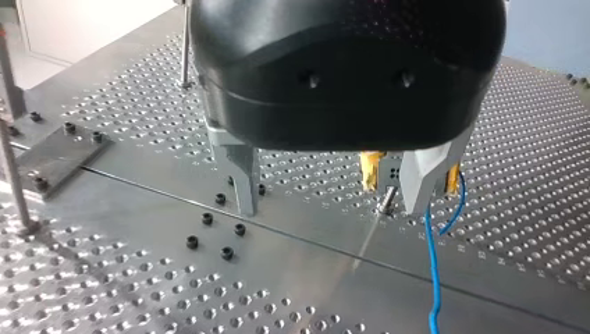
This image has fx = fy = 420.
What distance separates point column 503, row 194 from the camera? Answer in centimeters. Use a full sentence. The camera is separated from point column 503, row 194 by 51.2 centimetres.
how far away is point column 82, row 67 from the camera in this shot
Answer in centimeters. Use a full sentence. The camera sees point column 82, row 67 at a depth of 53.3 centimetres.
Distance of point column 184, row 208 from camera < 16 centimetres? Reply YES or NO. NO
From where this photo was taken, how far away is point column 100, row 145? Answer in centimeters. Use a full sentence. The distance from the camera to point column 100, row 145 is 42.1 centimetres.
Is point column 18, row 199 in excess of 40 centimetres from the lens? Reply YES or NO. NO
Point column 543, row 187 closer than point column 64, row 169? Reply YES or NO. NO
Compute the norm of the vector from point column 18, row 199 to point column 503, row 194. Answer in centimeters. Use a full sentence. Point column 18, row 199 and point column 503, row 194 are 49.4 centimetres apart.
